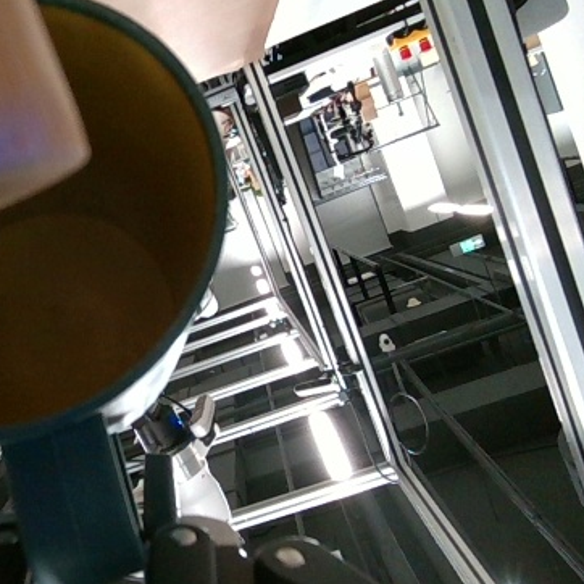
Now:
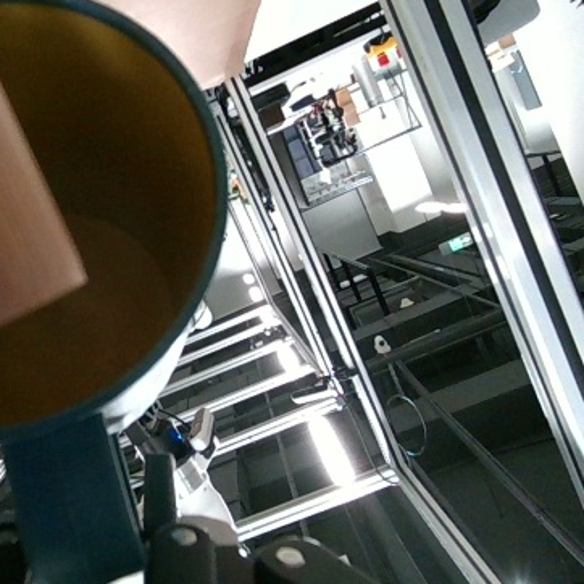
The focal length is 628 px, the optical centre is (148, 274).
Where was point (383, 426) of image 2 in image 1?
[385, 423]
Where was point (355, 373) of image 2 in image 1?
[360, 369]
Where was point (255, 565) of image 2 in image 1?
on the gripper
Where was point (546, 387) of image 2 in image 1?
[562, 389]
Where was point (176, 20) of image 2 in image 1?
out of view
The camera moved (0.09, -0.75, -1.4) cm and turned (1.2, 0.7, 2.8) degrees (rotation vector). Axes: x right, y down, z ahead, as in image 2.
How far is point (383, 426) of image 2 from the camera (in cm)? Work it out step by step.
In image 1: (385, 423)
Lens distortion: small
Corrected for the turn = (385, 423) rotated by (-1.2, -0.7, -2.8) degrees = (385, 425)
Parallax in x = 385 − 383 = 2 px, too small to triangulate
Estimated depth ≈ 163.3 cm
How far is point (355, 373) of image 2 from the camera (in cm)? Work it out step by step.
In image 1: (360, 369)
Lens distortion: small
Corrected for the turn = (360, 369) rotated by (-1.2, -0.7, -2.8) degrees = (357, 372)
Parallax in x = 357 − 355 = 2 px, too small to triangulate
Estimated depth ≈ 163.6 cm
